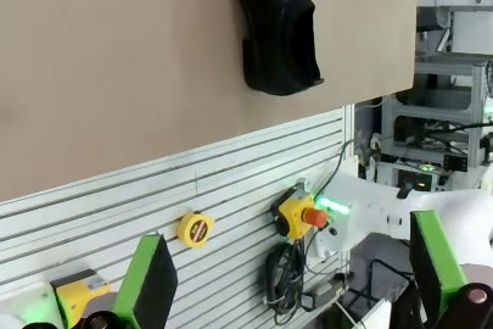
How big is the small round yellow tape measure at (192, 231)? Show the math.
Real size ~ 5.9 cm
Edge pixels: (186, 244), (202, 213)
Apparent size = sqrt((202 - 186)**2 + (244 - 213)**2) = 35 px
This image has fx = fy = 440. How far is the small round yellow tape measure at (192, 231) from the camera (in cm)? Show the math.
Distance from the camera = focal length * real size / apparent size = 440 * 5.9 / 35 = 74.2 cm
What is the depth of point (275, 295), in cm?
89.1
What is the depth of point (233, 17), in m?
0.570
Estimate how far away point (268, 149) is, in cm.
88.4
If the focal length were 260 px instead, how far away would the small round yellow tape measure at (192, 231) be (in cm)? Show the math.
Distance from the camera = focal length * real size / apparent size = 260 * 5.9 / 35 = 43.8 cm
